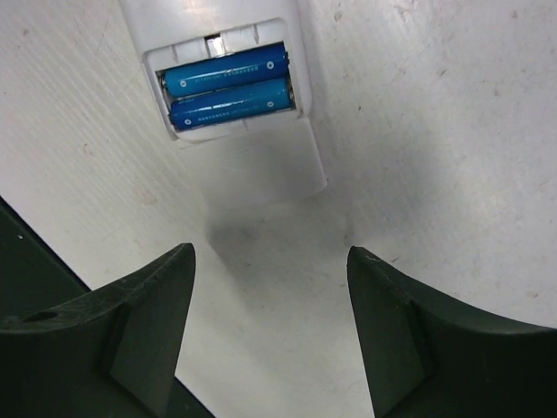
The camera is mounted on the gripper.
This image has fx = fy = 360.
[request] Would you say the spot at pixel [205, 317] lies more than 10 in from where the camera is?
[reply] no
[request] Distance of the remote control at [261, 170] from the lens in inches?
[reply] 5.6 in
[request] Report the depth value at the spot at pixel [251, 378]. Give it in inches.
[reply] 8.1 in
[request] camera to the spot at pixel [402, 143] distance pls
Give it in inches.
[reply] 5.2 in
